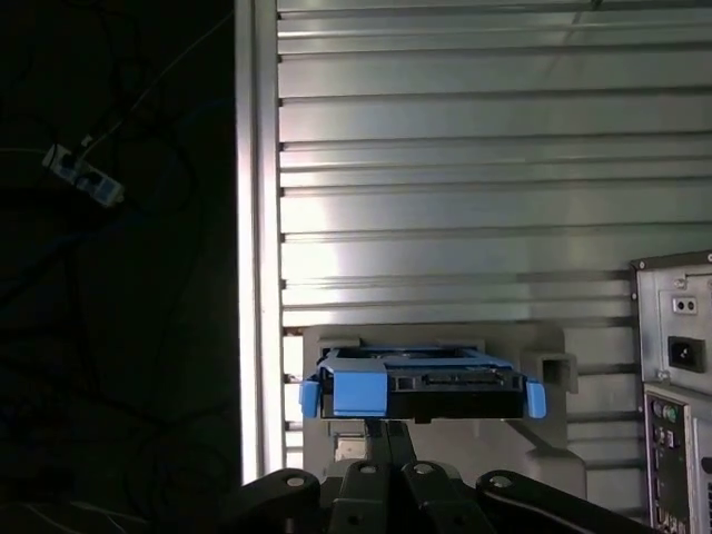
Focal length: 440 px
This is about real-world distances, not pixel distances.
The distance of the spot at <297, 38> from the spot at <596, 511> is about 40 centimeters.
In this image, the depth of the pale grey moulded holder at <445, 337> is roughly 36 centimeters.
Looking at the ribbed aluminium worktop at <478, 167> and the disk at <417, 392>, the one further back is the ribbed aluminium worktop.
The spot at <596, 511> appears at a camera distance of 9 centimeters.
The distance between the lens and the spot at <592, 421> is 37 centimeters.
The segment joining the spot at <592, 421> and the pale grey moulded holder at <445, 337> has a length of 14 centimeters.
